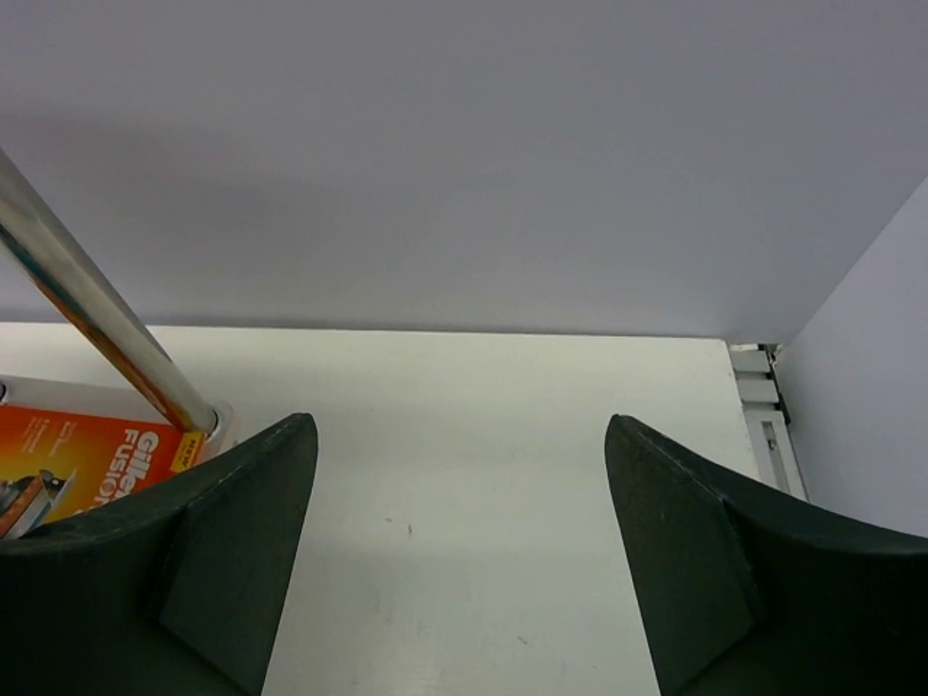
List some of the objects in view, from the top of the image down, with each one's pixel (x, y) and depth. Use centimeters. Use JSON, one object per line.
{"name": "metal pole", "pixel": [58, 266], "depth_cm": 24.2}
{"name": "orange Gillette box", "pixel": [55, 466], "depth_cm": 34.2}

